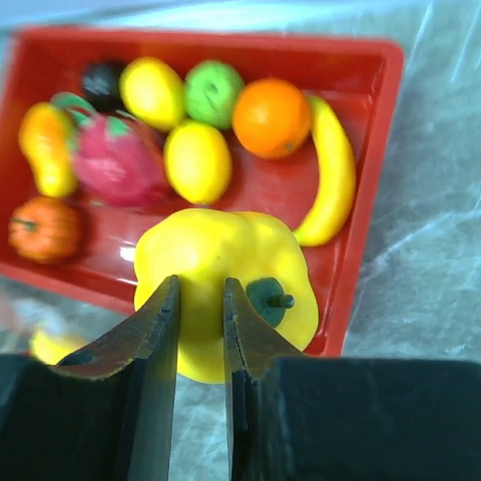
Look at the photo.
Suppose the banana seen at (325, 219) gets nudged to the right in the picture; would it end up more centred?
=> No
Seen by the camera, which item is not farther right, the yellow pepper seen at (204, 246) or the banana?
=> The yellow pepper
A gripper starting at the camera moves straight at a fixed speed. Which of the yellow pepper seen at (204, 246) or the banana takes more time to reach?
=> The banana
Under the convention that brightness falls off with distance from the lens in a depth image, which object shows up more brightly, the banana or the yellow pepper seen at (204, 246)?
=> The yellow pepper
